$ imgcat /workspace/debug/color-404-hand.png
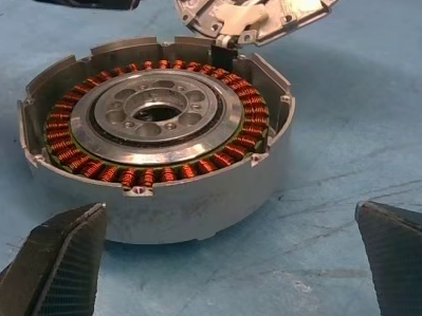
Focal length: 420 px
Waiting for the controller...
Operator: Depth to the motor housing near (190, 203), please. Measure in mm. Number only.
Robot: 120
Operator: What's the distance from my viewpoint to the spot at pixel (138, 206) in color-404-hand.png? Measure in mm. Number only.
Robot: 118
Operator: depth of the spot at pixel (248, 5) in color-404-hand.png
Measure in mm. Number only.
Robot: 177
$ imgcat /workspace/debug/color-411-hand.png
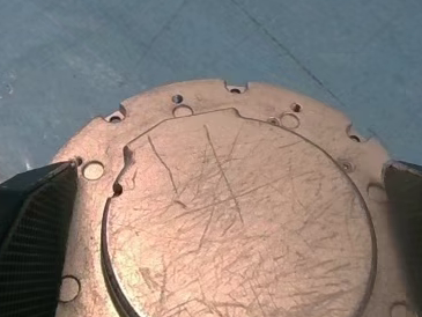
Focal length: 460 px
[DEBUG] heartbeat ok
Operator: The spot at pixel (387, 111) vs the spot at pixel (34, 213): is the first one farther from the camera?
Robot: Yes
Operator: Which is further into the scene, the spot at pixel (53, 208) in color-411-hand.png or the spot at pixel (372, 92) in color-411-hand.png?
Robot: spot at pixel (372, 92) in color-411-hand.png
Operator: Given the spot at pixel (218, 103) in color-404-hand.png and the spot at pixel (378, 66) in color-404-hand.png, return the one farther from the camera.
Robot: spot at pixel (378, 66) in color-404-hand.png
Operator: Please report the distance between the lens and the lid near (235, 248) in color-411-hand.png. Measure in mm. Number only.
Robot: 89
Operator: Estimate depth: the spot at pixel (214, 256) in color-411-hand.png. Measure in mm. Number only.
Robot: 88
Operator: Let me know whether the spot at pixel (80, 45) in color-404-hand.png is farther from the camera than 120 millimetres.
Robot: Yes
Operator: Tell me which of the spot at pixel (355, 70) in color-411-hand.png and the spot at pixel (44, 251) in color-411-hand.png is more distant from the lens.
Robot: spot at pixel (355, 70) in color-411-hand.png
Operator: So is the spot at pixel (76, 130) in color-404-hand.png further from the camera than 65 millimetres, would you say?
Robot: Yes
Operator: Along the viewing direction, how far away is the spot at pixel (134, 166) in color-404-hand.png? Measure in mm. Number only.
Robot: 130
